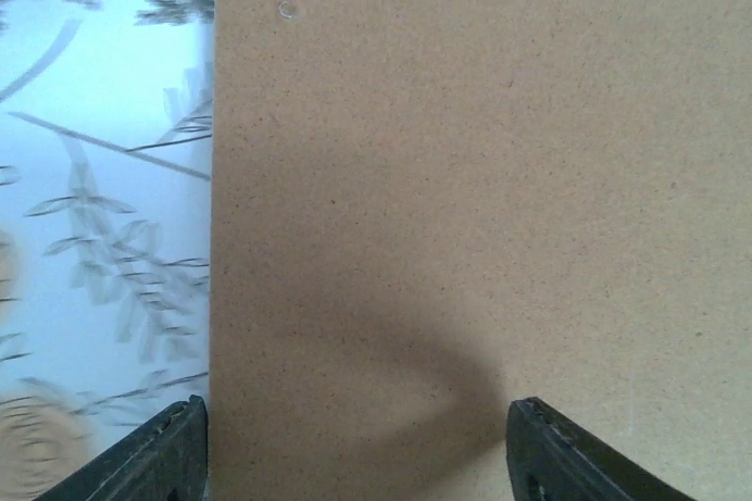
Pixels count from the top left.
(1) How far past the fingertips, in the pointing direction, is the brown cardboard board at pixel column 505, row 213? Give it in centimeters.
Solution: 2.4
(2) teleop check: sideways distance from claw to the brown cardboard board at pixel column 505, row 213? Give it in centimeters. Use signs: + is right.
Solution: 3.2
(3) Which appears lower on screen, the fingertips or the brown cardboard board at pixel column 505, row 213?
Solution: the fingertips
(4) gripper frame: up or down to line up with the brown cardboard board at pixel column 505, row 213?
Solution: up
